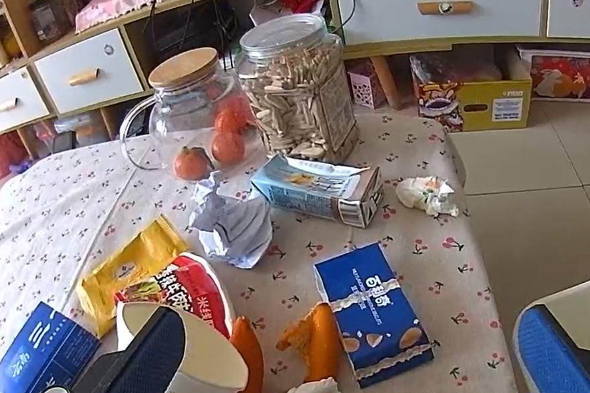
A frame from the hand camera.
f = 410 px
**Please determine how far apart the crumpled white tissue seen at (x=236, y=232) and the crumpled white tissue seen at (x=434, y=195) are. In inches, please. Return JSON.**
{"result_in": 7.0}

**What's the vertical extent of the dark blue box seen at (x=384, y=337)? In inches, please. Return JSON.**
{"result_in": 0.9}

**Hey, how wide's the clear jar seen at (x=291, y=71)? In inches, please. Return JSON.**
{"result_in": 4.0}

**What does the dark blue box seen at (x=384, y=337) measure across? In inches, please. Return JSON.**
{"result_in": 2.1}

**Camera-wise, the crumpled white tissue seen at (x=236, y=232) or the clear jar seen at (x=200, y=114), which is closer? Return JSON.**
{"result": "crumpled white tissue"}

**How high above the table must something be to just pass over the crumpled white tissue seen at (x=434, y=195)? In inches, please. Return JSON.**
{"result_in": 1.3}

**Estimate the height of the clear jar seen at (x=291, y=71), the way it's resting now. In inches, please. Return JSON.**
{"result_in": 6.0}

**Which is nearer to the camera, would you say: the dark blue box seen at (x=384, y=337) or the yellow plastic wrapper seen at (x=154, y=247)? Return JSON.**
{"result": "dark blue box"}

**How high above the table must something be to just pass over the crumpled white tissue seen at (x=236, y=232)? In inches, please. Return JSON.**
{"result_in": 3.1}

